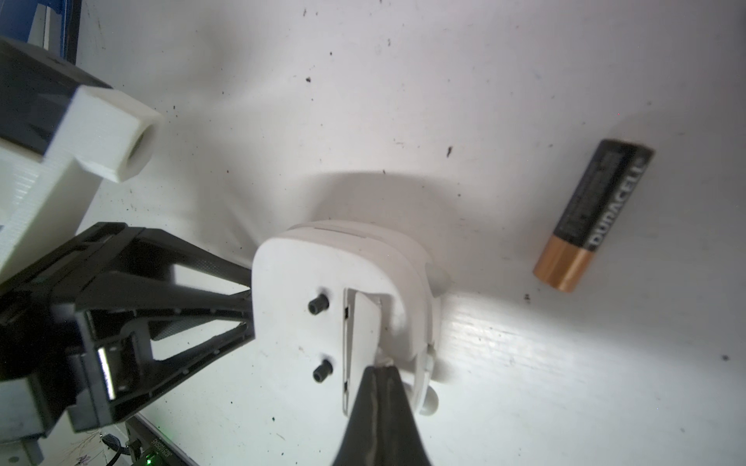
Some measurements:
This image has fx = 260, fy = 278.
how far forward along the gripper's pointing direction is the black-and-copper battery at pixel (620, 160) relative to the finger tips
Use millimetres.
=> 16 mm
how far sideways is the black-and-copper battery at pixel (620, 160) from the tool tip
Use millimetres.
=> 72 mm right
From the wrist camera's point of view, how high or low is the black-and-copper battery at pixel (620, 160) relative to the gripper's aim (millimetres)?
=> 71 mm up
